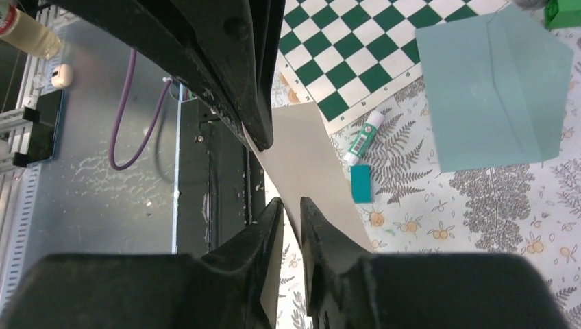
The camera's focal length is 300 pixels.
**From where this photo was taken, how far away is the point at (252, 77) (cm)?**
It's roughly 11.7 cm from the lens.

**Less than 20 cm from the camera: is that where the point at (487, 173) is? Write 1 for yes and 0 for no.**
0

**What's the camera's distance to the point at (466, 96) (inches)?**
Around 15.5 in.

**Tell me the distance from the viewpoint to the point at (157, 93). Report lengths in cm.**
The camera is 56.4 cm from the point at (157, 93).

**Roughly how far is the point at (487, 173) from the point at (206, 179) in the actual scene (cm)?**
39.7 cm

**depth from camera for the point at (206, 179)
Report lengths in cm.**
I'd say 47.8 cm.

